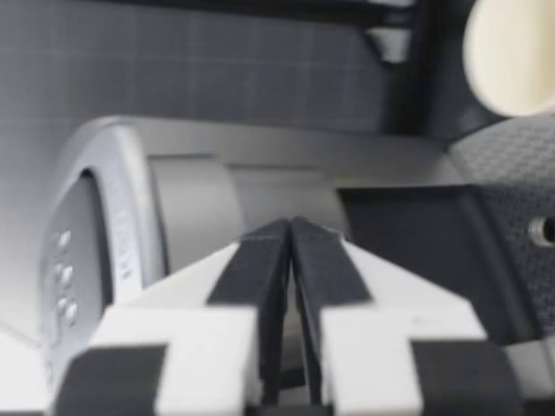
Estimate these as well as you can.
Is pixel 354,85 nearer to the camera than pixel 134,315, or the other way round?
Pixel 134,315
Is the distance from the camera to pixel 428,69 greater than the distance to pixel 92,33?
Yes
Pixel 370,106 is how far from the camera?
510 mm
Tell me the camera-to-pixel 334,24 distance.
461 mm
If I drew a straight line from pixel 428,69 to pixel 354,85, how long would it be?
65 mm
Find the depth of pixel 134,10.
395 mm
